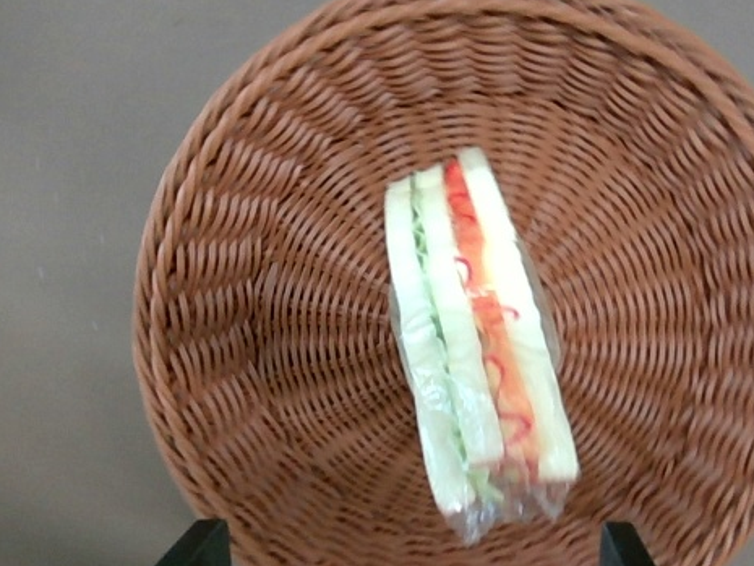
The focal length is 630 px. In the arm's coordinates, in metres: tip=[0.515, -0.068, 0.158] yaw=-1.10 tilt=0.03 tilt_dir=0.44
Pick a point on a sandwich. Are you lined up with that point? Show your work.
Sandwich: at (475, 347)
Spot straight below the gripper: (426, 484)
Offset right in the image ≈ 0.016 m
Offset up in the image ≈ 0.040 m
Image right, in the arm's axes = (cos(yaw), sin(yaw)) = (cos(-1.10), sin(-1.10)) = (0.454, -0.891)
Image up, in the arm's axes = (-sin(yaw), cos(yaw)) = (0.891, 0.454)
Move = offset right * image right + offset up * image up = 0.016 * (0.454, -0.891) + 0.040 * (0.891, 0.454) = (0.043, 0.004) m
Goal = tip + move = (0.515, -0.068) + (0.043, 0.004) = (0.558, -0.064) m
Distance to move = sqrt(0.043^2 + 0.004^2) = 0.043 m
Lined up (within 0.02 m)? 0.043 >= 0.02, so no
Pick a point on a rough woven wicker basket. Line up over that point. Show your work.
Rough woven wicker basket: at (268, 338)
Spot straight below the gripper: (426, 484)
Offset right in the image ≈ -0.083 m
Offset up in the image ≈ 0.030 m
Image right, in the arm's axes = (cos(yaw), sin(yaw)) = (cos(-1.10), sin(-1.10)) = (0.454, -0.891)
Image up, in the arm's axes = (-sin(yaw), cos(yaw)) = (0.891, 0.454)
Move = offset right * image right + offset up * image up = -0.083 * (0.454, -0.891) + 0.030 * (0.891, 0.454) = (-0.011, 0.088) m
Goal = tip + move = (0.515, -0.068) + (-0.011, 0.088) = (0.504, 0.020) m
Distance to move = sqrt((-0.011)^2 + 0.088^2) = 0.089 m
Lined up already (within 0.02 m)? 0.089 >= 0.02, so no
